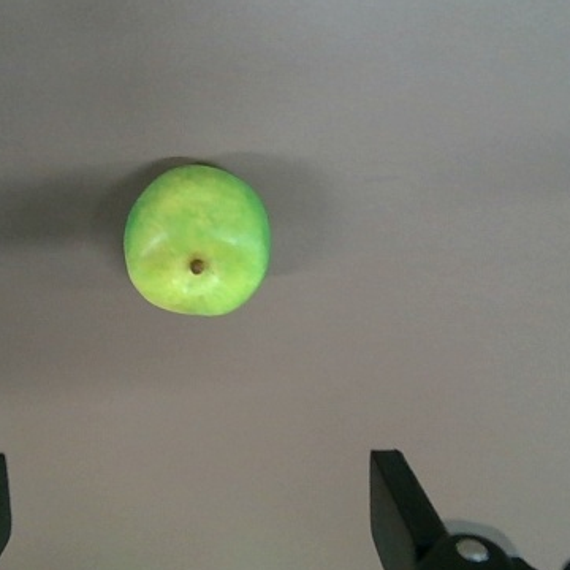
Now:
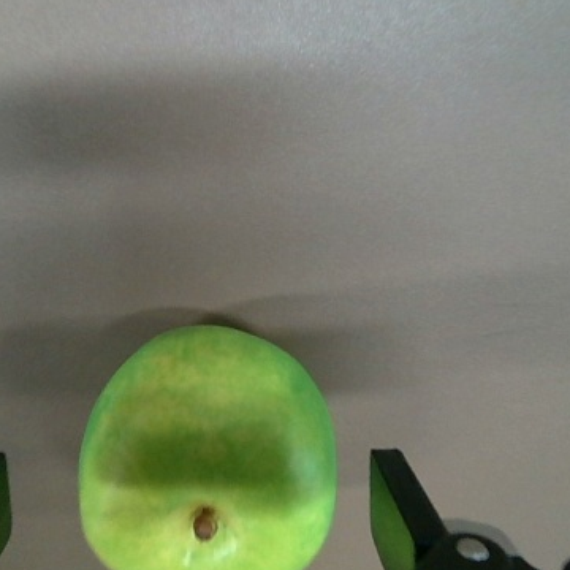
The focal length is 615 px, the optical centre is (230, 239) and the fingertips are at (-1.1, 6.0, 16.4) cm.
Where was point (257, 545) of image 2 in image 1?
[224, 277]
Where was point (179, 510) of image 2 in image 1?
[184, 256]
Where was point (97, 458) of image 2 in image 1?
[138, 230]
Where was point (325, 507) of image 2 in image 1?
[262, 258]
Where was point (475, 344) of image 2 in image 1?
[362, 183]
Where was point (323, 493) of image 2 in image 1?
[262, 252]
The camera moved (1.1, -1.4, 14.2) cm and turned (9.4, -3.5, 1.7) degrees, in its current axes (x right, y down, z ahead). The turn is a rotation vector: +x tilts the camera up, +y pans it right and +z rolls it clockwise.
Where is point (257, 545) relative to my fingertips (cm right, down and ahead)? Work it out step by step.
In image 1: (224, 277)
Lens distortion: small
With the camera's turn undone = (224, 277) rotated by (-9.4, 3.5, -1.7) degrees = (265, 380)
Disparity in y = 380 - 545 = -165 px
Pixels from centre = 380 - 239 = 141 px
Depth = (focal length · move down - pixels from centre · move ahead) / disparity = (615 · (-1.4) - 141 · 14.2) / (-165) = (-861 - 2002.2) / (-165) = -2863.2 / (-165) = 17.4 cm
Right of the camera = (x - centre x) · depth / focal length = (257 - 230) · 17.4 / 615 = 0.8 cm
Down from the camera = (y - centre y) · depth / focal length = (545 - 239) · 17.4 / 615 = 8.7 cm
From the fingertips = (right, down, depth) - fingertips = (0.8, 8.7, 17.4) - (-1.1, 6.0, 16.4) = (1.9, 2.7, 1.0) cm
Between the fingers? no
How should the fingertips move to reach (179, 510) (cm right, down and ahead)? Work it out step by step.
In image 1: (184, 256)
Lens distortion: small
With the camera's turn undone = (184, 256) rotated by (-9.4, 3.5, -1.7) degrees = (223, 359)
Disparity in y = 359 - 510 = -151 px
Pixels from centre = 359 - 239 = 120 px
Depth = (focal length · move down - pixels from centre · move ahead) / disparity = (615 · (-1.4) - 120 · 14.2) / (-151) = (-861 - 1704) / (-151) = -2565 / (-151) = 17.0 cm
Right of the camera = (x - centre x) · depth / focal length = (179 - 230) · 17.0 / 615 = -1.4 cm
Down from the camera = (y - centre y) · depth / focal length = (510 - 239) · 17.0 / 615 = 7.5 cm
From the fingertips = (right, down, depth) - fingertips = (-1.4, 7.5, 17.0) - (-1.1, 6.0, 16.4) = (-0.3, 1.5, 0.6) cm
Between the fingers? maybe
